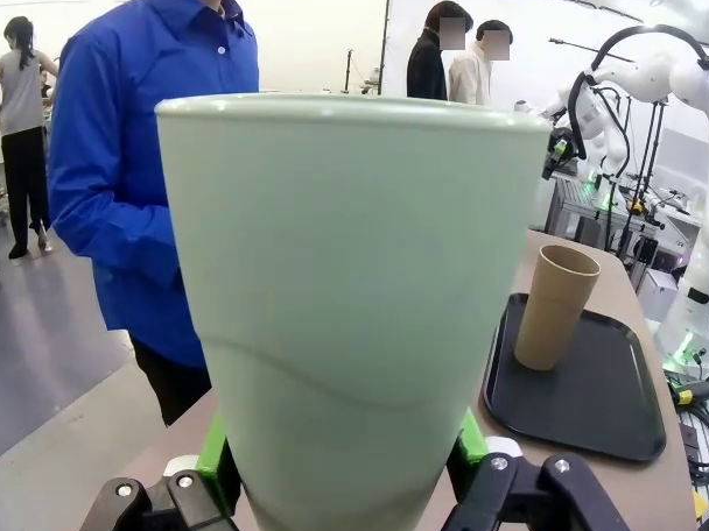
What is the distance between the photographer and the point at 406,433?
3.19 inches

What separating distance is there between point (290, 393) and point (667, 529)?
18.82 inches

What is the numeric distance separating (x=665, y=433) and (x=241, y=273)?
0.581 meters

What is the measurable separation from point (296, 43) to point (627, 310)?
443.9cm

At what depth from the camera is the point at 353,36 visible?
394.4 cm

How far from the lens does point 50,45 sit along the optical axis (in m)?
3.145

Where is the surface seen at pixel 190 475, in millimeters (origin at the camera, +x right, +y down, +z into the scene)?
(-39, 50, 88)

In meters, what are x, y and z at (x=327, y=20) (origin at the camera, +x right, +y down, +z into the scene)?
(-0.274, -2.602, 3.970)

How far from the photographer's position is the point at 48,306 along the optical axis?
2153 mm

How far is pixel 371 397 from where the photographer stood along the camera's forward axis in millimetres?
73

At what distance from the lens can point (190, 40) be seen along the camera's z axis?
534 millimetres

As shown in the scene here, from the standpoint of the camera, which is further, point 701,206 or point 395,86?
point 395,86

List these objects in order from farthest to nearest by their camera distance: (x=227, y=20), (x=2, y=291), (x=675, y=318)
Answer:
(x=2, y=291), (x=675, y=318), (x=227, y=20)

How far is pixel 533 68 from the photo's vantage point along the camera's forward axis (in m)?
2.878

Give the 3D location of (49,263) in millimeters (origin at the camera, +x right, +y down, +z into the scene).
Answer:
(-2319, -28, 2643)

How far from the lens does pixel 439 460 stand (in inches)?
3.83

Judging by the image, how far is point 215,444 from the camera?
10.3cm

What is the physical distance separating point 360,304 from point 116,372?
2.114 meters

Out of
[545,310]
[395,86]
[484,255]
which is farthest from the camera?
[395,86]

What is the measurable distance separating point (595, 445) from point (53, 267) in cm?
334.0

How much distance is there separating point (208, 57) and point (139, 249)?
1.002 feet

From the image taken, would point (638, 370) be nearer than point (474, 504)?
No

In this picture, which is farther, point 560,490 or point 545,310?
point 545,310
